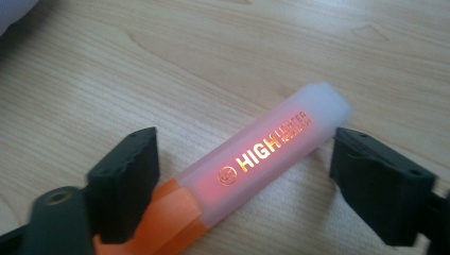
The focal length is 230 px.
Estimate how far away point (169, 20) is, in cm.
13.7
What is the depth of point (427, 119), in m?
0.116
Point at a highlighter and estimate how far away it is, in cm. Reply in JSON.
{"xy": [198, 197], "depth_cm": 7.9}
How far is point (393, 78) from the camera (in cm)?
12.4
